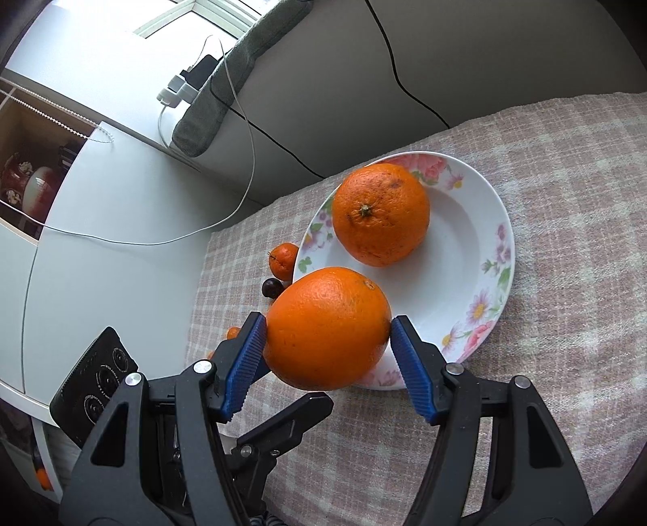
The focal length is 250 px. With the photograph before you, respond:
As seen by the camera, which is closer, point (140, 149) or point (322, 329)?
point (322, 329)

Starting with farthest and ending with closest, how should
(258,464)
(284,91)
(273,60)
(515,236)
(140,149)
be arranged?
1. (140,149)
2. (284,91)
3. (273,60)
4. (515,236)
5. (258,464)

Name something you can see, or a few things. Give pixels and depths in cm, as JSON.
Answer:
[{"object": "white flowered plate", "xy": [505, 251], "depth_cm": 11.3}, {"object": "large orange", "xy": [327, 328], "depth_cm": 10.8}]

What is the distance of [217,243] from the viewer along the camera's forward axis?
48.8 cm

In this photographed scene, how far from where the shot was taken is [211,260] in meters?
0.482

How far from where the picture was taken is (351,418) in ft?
0.554

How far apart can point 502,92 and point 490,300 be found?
0.319m

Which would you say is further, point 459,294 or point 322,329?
point 459,294

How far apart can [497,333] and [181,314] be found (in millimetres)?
540

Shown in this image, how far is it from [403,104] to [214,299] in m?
0.450

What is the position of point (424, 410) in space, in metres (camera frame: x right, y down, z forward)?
(0.032, 0.050, 0.064)

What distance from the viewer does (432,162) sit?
0.549 ft

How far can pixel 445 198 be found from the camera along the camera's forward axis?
0.165 m

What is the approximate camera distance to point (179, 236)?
19.05 inches

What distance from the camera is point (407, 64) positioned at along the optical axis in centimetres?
23.9

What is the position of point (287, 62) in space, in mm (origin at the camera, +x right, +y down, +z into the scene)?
(-52, -263, 262)

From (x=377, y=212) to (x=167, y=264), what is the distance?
0.480 meters

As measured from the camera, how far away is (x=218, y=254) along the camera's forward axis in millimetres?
467
